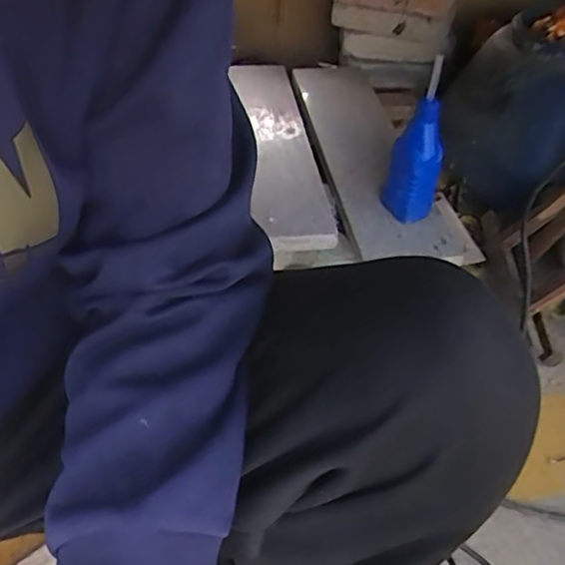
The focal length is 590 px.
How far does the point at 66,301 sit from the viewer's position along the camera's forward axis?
326mm

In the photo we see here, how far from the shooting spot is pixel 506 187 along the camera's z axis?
2.999ft

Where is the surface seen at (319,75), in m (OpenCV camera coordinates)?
(0.073, -0.404, 1.154)

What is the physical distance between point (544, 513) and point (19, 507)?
23.70 inches

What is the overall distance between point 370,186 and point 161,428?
0.722m

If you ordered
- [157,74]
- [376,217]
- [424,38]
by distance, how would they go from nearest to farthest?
[157,74]
[376,217]
[424,38]

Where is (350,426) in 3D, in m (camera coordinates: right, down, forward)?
(0.029, 0.062, 0.253)

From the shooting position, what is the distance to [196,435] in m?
0.266

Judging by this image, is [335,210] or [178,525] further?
[335,210]

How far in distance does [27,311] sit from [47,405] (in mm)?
73

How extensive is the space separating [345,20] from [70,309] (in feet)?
3.115

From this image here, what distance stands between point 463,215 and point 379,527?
33.59 inches

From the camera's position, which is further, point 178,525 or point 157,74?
point 178,525

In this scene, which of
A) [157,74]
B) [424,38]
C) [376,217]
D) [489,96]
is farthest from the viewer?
[424,38]

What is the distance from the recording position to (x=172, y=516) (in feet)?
0.802

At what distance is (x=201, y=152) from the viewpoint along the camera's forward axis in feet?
0.874

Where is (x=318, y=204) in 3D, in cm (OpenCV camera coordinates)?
(5.7, -12.2, 92.5)

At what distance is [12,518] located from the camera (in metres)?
0.396

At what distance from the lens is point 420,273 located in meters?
0.282

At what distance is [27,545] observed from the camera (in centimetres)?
64.2

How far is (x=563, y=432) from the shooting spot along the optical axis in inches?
31.12

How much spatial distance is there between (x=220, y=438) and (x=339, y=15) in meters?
1.022

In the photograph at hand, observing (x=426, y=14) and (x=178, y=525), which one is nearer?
(x=178, y=525)
